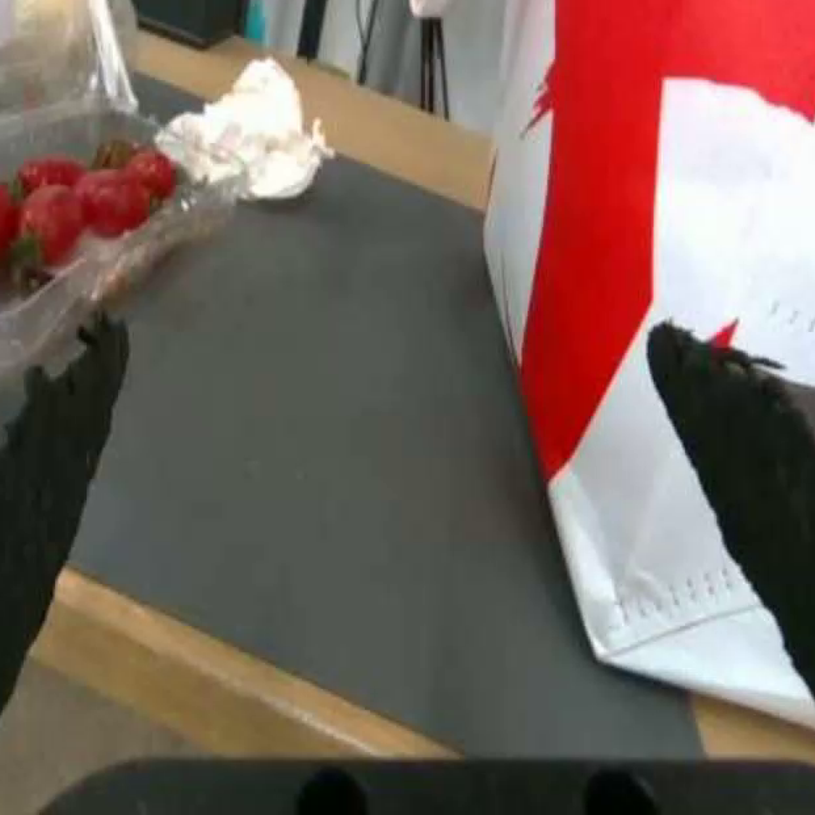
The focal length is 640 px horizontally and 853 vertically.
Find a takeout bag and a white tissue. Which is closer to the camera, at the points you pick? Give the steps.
Takeout bag: at (734, 117), depth ~ 17.3 cm
White tissue: at (253, 127), depth ~ 42.2 cm
Depths: 17.3 < 42.2
Answer: takeout bag
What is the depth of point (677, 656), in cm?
19.6
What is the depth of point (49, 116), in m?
0.364
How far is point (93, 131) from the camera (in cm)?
39.1
